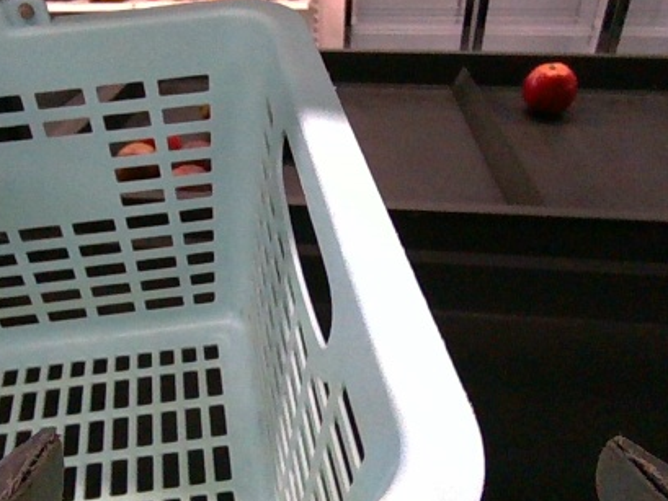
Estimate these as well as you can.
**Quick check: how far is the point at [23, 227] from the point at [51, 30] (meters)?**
0.110

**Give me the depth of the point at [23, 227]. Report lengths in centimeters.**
35.0

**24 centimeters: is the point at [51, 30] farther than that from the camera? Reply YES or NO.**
YES

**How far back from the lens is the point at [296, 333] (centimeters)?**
25.3

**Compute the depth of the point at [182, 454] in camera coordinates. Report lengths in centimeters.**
34.6

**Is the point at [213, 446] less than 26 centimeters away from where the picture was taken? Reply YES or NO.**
NO

